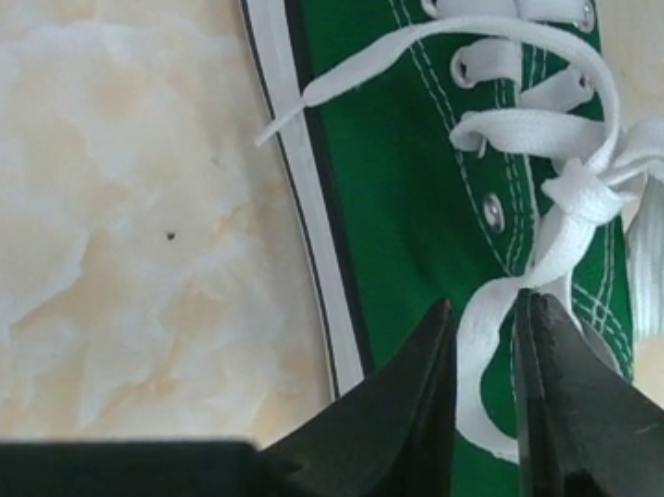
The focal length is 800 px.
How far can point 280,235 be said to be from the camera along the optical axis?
21.4cm

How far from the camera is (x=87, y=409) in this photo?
7.98 inches

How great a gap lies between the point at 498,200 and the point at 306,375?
0.076 metres

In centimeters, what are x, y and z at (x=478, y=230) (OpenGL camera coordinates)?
(3.3, 0.4, -17.8)

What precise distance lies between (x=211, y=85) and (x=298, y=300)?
0.059m

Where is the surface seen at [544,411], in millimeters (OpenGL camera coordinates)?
(26, -20, -96)

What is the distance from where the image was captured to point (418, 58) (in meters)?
0.177

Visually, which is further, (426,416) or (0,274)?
(0,274)

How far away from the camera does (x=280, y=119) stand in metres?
0.192

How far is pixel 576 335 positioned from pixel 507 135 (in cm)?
5.2

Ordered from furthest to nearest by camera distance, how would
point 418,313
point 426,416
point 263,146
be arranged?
point 263,146
point 418,313
point 426,416

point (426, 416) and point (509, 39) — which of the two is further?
point (509, 39)

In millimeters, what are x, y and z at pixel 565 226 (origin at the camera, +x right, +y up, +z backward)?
(45, 4, -150)

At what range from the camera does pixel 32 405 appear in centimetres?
19.9

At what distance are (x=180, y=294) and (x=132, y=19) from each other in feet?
0.219

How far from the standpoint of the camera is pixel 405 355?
0.370ft

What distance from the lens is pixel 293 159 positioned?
198 mm

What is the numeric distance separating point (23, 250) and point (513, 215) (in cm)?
11.0

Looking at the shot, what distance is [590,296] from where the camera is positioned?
172 mm

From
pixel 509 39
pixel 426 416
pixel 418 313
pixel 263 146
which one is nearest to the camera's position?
pixel 426 416

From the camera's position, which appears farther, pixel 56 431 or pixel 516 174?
pixel 56 431

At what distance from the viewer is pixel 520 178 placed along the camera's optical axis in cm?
17.1

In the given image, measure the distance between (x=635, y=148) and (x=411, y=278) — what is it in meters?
0.061
